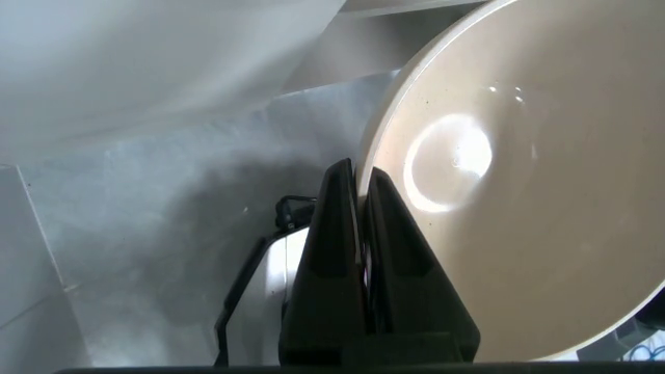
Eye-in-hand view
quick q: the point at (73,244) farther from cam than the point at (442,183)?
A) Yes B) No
A)
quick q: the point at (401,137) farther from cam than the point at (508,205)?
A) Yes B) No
B)
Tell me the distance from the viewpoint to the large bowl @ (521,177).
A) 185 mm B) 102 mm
A)
